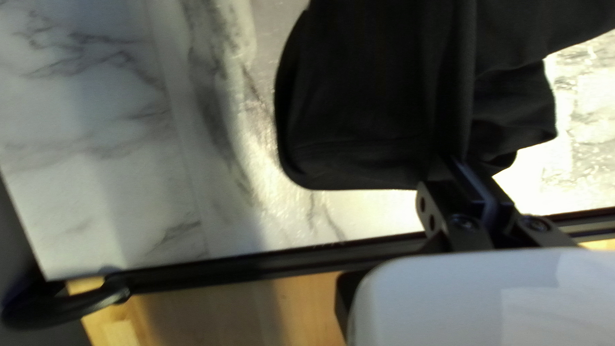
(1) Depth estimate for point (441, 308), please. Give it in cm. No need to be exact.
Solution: 7 cm
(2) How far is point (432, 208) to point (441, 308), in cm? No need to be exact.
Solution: 7 cm
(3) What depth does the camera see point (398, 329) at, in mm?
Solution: 64 mm
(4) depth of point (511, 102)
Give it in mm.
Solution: 233 mm
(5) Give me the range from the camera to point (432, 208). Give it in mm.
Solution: 130 mm
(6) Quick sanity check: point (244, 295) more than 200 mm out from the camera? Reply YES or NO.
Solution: YES
